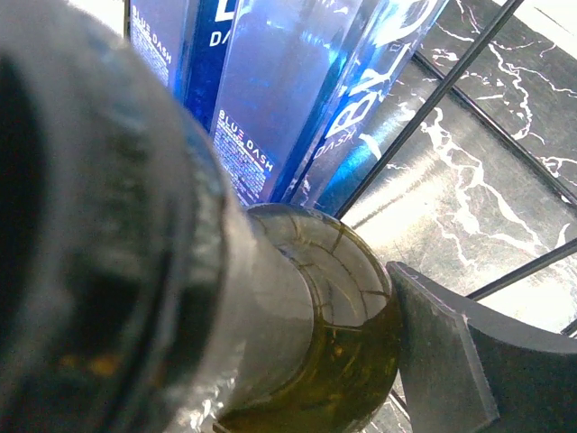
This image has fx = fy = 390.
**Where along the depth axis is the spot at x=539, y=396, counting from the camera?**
6.1 centimetres.

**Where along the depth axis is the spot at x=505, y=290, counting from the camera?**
28.8 centimetres.

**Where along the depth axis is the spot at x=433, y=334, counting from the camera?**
10.3 centimetres.

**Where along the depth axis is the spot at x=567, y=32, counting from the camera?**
29.1 centimetres.

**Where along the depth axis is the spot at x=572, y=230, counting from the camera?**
28.0 centimetres.

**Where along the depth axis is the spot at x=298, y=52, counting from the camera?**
14.8 centimetres.

